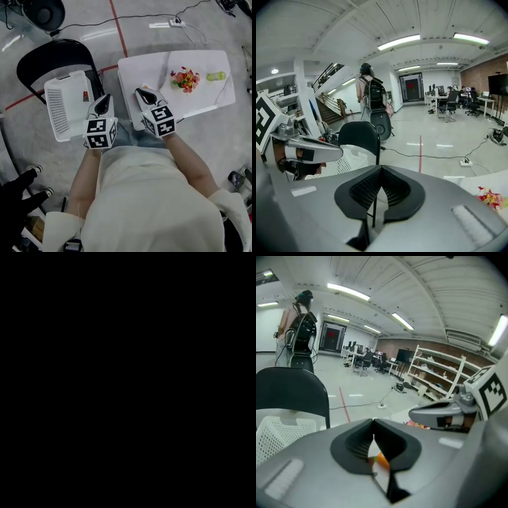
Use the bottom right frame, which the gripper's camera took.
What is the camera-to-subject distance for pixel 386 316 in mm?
2548

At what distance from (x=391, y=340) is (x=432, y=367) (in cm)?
362.2

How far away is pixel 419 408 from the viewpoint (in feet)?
0.53

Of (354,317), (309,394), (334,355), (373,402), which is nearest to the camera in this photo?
(309,394)

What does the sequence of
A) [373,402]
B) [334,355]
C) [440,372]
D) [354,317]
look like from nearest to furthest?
[373,402], [440,372], [354,317], [334,355]

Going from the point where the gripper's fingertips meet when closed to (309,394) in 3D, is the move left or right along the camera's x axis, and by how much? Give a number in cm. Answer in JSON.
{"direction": "left", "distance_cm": 28.2}

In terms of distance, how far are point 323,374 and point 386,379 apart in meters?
2.48

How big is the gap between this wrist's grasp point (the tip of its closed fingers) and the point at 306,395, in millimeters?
310

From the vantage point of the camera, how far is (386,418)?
62.5 centimetres

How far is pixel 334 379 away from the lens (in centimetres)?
178.7

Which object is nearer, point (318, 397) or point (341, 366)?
point (318, 397)

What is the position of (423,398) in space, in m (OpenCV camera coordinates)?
(1.573, 0.633, 2.633)

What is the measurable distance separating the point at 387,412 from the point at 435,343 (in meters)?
3.88

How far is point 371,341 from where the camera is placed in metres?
5.42

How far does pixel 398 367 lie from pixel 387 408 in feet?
11.76

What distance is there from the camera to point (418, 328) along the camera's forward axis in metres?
3.08

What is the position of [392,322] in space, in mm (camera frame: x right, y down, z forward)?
(610, -3143, 3313)

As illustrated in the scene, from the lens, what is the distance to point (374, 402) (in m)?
1.51

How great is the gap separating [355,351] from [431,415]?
3.35m

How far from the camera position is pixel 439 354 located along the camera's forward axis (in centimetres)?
260.1

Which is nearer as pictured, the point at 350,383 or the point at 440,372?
the point at 350,383

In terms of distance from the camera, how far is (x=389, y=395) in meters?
2.04

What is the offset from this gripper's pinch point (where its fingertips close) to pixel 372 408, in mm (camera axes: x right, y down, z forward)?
(-166, 429, 1219)

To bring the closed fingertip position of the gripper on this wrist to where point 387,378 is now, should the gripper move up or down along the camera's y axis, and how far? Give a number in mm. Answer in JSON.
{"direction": "up", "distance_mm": 233}

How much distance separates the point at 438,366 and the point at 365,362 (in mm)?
3150

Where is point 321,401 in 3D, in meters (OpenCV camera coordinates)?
(-0.247, 0.085, 0.243)

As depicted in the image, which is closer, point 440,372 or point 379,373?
point 440,372
